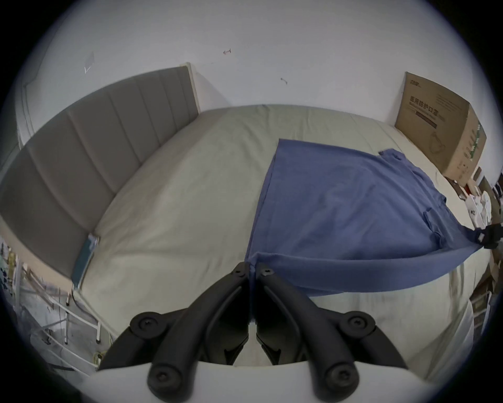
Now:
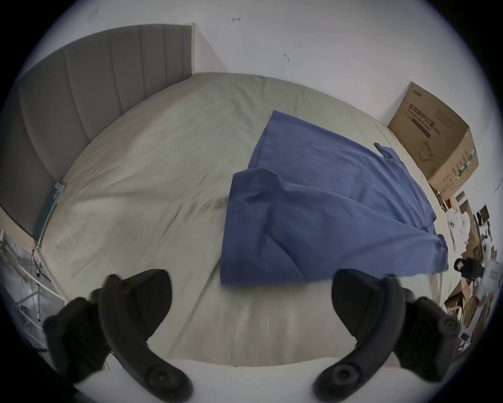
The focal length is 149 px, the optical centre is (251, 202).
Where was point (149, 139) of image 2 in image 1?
[172, 196]
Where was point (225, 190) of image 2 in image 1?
[244, 245]
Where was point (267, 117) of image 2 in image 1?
[275, 157]
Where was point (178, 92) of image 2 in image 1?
[190, 139]
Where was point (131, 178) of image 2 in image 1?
[163, 236]
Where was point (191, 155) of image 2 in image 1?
[212, 212]
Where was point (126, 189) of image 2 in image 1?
[161, 247]
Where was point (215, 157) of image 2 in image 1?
[233, 212]
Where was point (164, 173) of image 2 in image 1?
[192, 231]
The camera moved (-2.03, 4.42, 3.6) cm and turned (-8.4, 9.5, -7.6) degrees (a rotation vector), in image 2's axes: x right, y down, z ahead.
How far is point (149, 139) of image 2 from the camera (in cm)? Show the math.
Same point in image 1: (172, 196)
Lens distortion: too large to triangulate
Depth by eye ~ 24.6 cm
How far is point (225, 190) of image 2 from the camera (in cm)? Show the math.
Same point in image 1: (244, 245)
Lens distortion: small
Corrected for the turn = (244, 245) rotated by (8.4, -9.5, 7.6) degrees = (215, 220)
Parallax in y = 220 - 190 = 30 px
Pixels from centre = 220 - 202 = 18 px
Depth = (focal length * move down - pixels from centre * move ahead) / parallax = (149 * 4.42 - 18 * 3.6) / 30 = (658.58 - 64.8) / 30 = 593.78 / 30 = 19.8 cm
